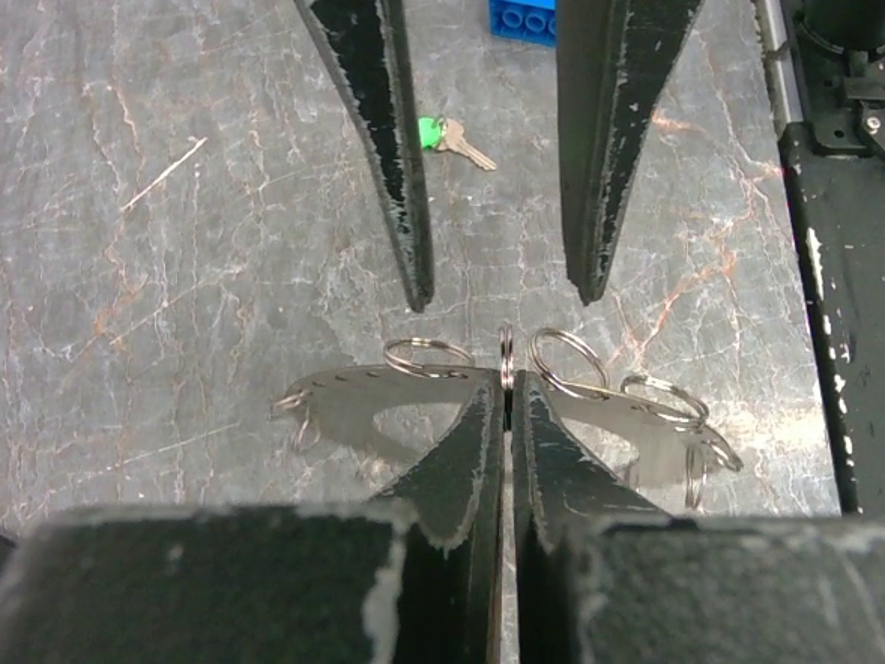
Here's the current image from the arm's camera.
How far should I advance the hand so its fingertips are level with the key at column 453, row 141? Approximately 0.262 m
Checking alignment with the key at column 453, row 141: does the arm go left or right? Left
